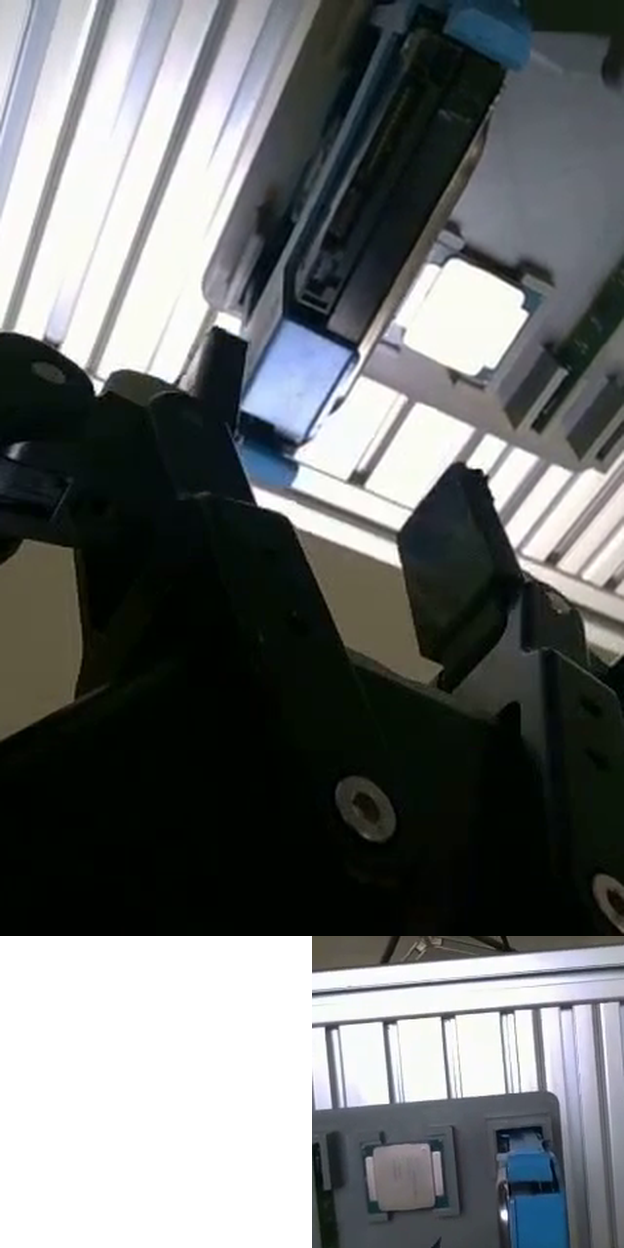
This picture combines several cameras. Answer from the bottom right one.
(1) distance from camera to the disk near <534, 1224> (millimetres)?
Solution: 194 mm
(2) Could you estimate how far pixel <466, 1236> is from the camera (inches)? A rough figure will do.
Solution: 14 in
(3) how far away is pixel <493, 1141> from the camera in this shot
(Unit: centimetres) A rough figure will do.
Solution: 33 cm
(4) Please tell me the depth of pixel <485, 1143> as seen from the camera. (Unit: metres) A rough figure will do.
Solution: 0.34 m
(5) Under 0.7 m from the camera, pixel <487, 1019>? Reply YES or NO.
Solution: YES
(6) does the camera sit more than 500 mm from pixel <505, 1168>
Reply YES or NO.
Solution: NO
